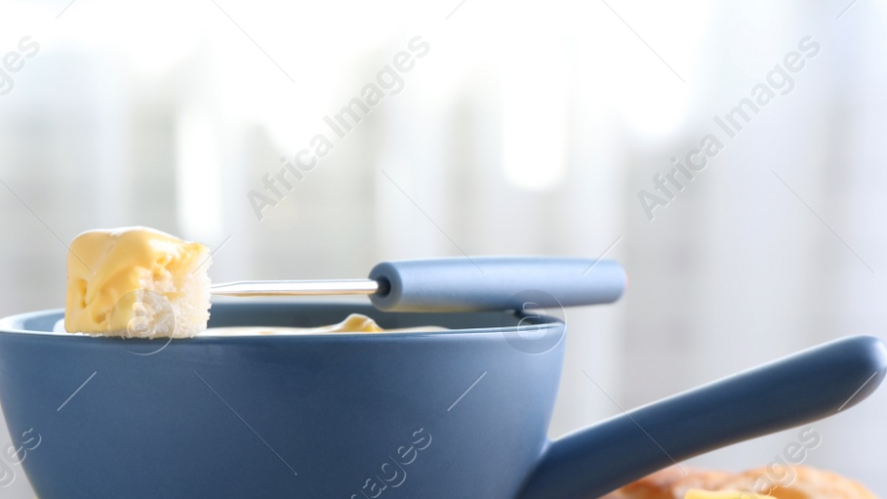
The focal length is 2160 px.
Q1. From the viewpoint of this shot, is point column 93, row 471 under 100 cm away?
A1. Yes.

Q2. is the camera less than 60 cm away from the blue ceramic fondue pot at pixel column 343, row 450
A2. Yes.

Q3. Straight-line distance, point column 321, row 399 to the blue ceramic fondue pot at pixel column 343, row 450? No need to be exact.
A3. Estimated: 1 cm.

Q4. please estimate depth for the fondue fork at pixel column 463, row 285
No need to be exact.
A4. The depth is 45 cm.

